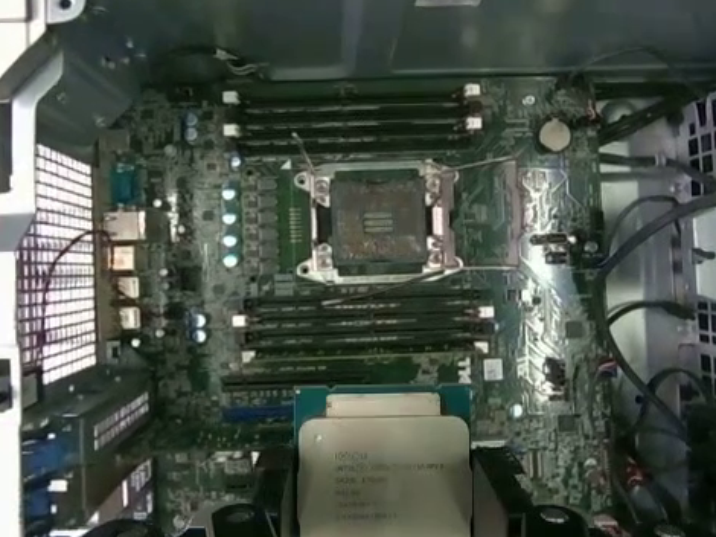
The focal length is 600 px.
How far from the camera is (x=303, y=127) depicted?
1.236 feet

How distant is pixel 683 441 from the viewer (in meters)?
0.372

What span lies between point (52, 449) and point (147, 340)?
12.3cm

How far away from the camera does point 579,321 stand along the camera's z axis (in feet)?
1.263

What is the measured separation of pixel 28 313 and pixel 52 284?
3.7cm

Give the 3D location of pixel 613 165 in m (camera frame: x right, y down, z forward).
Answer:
(0.172, -0.069, 0.404)

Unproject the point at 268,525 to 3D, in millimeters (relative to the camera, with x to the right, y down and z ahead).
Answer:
(-16, 44, 106)

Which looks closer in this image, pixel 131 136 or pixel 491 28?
pixel 491 28

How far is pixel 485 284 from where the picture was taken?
383 millimetres

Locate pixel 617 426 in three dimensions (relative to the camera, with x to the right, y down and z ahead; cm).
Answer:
(16.7, 10.1, 39.2)

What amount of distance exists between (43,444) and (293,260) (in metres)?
0.174

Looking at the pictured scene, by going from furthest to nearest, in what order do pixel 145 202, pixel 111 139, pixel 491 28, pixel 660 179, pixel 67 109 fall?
pixel 660 179, pixel 145 202, pixel 111 139, pixel 491 28, pixel 67 109

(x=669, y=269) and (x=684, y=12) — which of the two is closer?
(x=684, y=12)

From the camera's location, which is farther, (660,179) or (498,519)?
(660,179)

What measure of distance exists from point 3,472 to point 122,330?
5.73 inches

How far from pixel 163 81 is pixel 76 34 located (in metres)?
0.120

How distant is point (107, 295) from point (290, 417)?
132 mm

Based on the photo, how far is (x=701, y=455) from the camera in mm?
333

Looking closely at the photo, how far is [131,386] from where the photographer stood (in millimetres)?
340

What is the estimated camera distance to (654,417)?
384mm

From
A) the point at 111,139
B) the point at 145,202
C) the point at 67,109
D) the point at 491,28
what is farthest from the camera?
the point at 145,202

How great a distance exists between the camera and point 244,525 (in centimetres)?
10.6

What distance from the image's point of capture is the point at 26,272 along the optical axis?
0.246m
